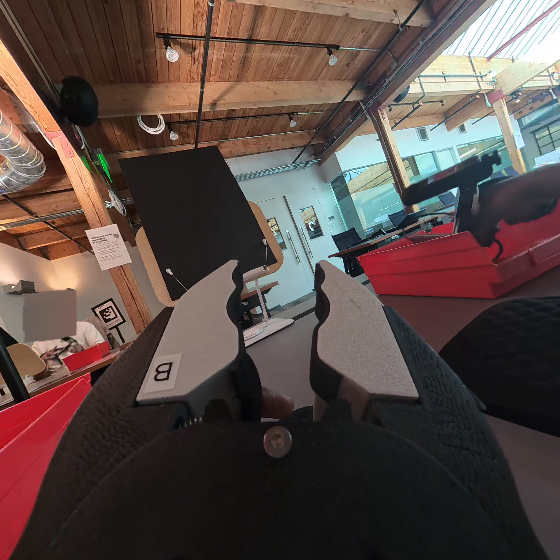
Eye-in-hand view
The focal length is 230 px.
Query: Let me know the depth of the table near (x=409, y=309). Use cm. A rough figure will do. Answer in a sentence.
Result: The camera sees the table near (x=409, y=309) at a depth of 40 cm.
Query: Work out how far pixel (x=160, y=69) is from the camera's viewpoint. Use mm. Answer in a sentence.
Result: From the viewpoint of this photo, pixel (x=160, y=69) is 2710 mm away.
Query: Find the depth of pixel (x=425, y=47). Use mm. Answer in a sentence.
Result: The z-distance from the camera to pixel (x=425, y=47) is 3443 mm.
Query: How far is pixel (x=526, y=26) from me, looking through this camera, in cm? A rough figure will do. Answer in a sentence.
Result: Seen from the camera, pixel (x=526, y=26) lies at a depth of 397 cm.
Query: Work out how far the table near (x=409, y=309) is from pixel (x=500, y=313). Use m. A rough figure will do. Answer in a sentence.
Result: The table near (x=409, y=309) and pixel (x=500, y=313) sit about 0.16 m from each other.
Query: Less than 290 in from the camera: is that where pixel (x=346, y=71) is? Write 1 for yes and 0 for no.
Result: 1
